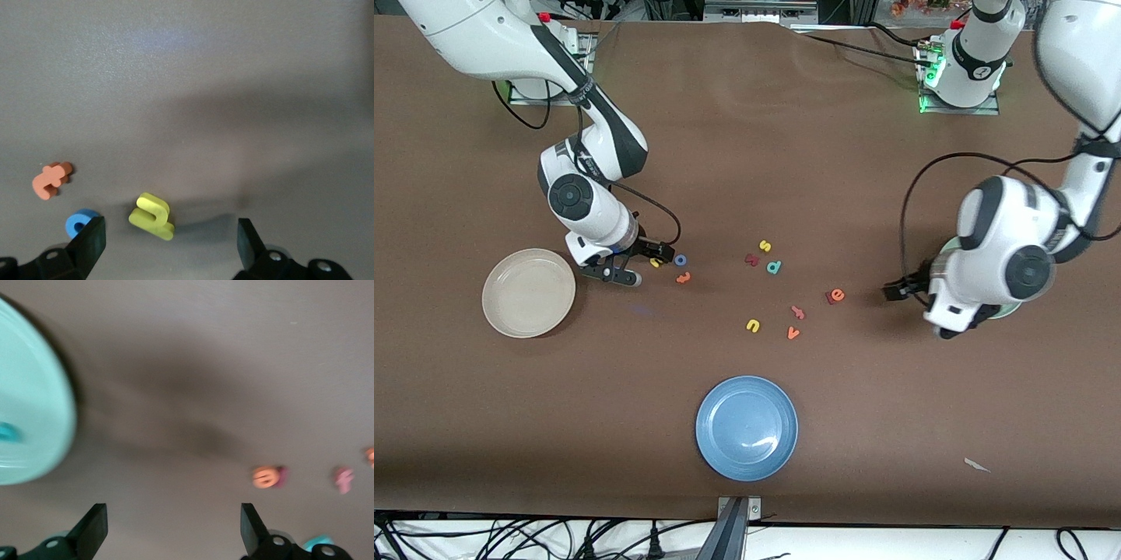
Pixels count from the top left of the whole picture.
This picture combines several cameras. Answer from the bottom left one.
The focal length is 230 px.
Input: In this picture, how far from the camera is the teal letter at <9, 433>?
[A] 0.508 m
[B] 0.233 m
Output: B
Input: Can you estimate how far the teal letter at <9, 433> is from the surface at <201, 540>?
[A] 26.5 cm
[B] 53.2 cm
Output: A
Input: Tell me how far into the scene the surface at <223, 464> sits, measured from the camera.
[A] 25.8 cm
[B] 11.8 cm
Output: A
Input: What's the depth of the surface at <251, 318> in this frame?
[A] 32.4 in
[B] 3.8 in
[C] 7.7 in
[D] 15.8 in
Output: C
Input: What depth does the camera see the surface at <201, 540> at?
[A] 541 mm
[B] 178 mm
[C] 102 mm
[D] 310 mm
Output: D
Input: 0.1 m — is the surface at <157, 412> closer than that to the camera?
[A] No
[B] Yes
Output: A
